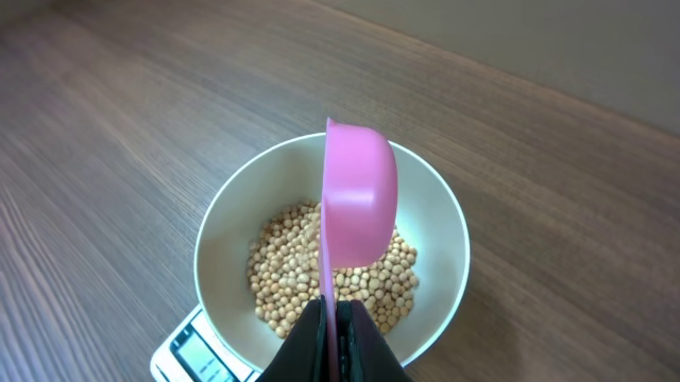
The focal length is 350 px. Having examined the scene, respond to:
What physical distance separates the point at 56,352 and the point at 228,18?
504 mm

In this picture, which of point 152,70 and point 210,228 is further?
point 152,70

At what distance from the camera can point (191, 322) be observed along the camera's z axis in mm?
273

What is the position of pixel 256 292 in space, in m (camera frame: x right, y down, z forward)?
(-0.058, 0.075, 0.251)

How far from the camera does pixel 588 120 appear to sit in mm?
370

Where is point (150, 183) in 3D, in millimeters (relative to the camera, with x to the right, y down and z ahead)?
(-208, -8, 383)

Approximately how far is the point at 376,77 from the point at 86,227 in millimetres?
373

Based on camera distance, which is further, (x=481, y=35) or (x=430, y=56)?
(x=430, y=56)

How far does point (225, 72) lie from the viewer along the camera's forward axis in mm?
482

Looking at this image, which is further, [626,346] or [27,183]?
[27,183]

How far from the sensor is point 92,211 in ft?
1.208

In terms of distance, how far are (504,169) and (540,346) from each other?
0.546ft

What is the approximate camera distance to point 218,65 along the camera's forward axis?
19.40 inches

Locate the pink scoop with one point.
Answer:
(359, 207)

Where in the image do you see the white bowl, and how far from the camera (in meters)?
(436, 239), 0.238 meters

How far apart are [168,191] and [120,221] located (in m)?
0.055

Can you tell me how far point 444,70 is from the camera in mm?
437

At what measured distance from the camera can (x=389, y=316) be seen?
0.237m

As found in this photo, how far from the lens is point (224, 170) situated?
382 millimetres
